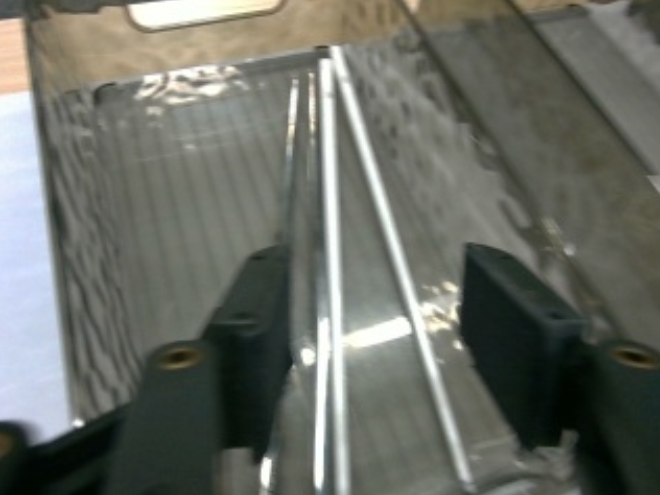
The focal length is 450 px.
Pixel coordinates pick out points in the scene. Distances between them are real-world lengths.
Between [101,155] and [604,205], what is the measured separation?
0.241 metres

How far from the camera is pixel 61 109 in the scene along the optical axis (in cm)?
18.0

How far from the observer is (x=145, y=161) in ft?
0.785

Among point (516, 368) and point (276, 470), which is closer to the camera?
point (516, 368)

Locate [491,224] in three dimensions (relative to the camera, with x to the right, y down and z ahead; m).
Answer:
(0.066, -0.009, 0.182)

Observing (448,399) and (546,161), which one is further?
(546,161)

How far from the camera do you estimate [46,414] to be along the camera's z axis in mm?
180

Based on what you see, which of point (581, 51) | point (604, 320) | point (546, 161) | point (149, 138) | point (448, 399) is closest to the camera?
point (604, 320)

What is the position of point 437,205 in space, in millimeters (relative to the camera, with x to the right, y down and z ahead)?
(52, -20, 218)

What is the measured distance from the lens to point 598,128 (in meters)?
0.181

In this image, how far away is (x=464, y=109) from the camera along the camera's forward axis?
0.179 metres

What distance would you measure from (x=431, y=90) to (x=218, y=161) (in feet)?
0.380

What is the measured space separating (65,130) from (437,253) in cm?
16.9

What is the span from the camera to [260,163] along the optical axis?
0.801ft

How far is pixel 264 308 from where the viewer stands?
78 mm

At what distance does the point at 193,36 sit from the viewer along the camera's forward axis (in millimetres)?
260

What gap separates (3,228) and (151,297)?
8.2cm

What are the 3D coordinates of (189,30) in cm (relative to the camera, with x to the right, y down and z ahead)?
(-7.9, -12.2, 25.6)

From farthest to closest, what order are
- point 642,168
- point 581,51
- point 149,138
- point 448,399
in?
point 581,51, point 149,138, point 448,399, point 642,168

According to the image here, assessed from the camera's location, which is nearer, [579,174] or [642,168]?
[642,168]

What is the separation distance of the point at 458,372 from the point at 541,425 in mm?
131

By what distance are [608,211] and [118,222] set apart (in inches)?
8.76

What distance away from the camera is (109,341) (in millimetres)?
157
